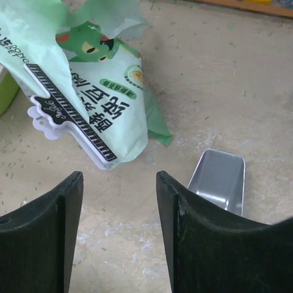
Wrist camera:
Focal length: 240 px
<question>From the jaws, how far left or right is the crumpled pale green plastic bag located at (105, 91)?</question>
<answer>Maybe 0.018 meters left.</answer>
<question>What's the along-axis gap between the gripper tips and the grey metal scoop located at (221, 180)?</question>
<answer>Close to 0.098 meters.</answer>
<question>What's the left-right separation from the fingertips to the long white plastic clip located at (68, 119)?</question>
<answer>My estimate is 0.051 meters left.</answer>
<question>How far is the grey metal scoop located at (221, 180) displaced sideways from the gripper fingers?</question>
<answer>About 0.144 meters right, I think.</answer>
